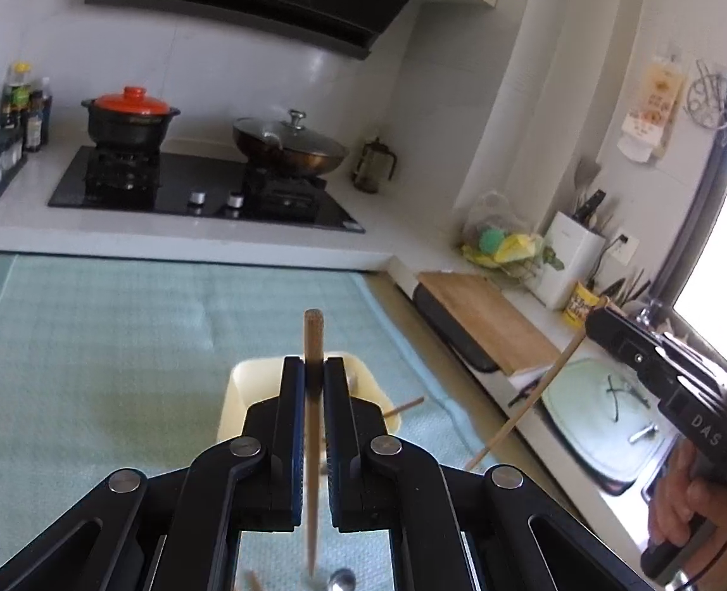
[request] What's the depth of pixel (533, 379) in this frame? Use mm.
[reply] 674 mm
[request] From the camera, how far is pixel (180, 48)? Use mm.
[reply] 885 mm
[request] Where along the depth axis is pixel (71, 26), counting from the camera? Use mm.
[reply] 663 mm
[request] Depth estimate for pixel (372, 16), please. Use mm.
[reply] 948 mm
